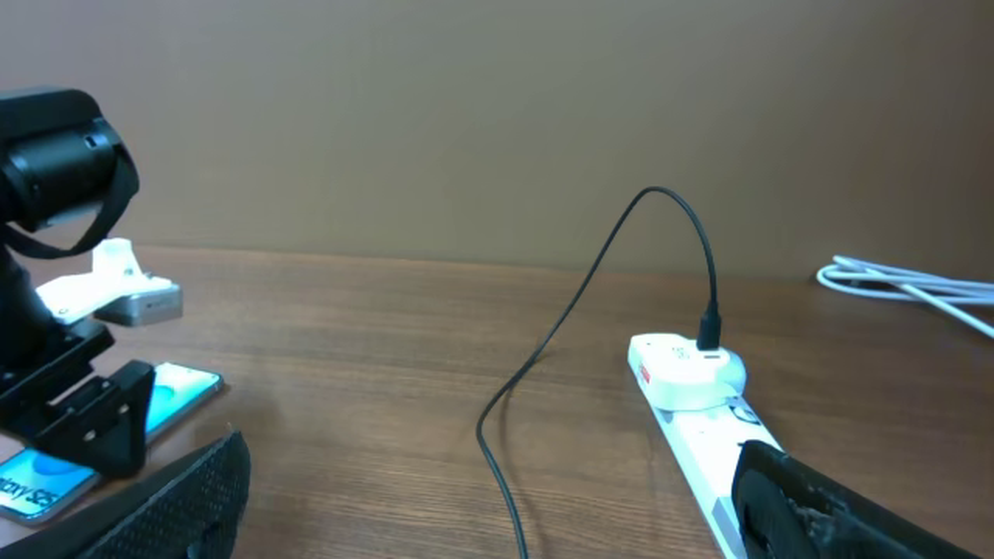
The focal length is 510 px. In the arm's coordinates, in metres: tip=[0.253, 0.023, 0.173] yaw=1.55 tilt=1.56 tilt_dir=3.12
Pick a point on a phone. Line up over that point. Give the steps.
Phone: pixel (42, 482)
Spot straight below the gripper: below the picture
Gap right in the picture: about -0.276 m
Gap up in the picture: about 0.152 m
Picture right, in the arm's axes = (cos(yaw), sin(yaw)) = (cos(1.55), sin(1.55)) = (0.021, 1.000)
Picture up, in the arm's axes = (-sin(yaw), cos(yaw)) = (-1.000, 0.021)
Move = gap right * picture right + gap up * picture up = -0.276 * (0.021, 1.000) + 0.152 * (-1.000, 0.021) = (-0.158, -0.273) m
Goal = tip + move = (0.253, 0.023) + (-0.158, -0.273) = (0.095, -0.250) m
Length of the move = sqrt((-0.158)^2 + (-0.273)^2) = 0.315 m
Lined up before moving (within 0.02 m)? 0.315 >= 0.02, so no
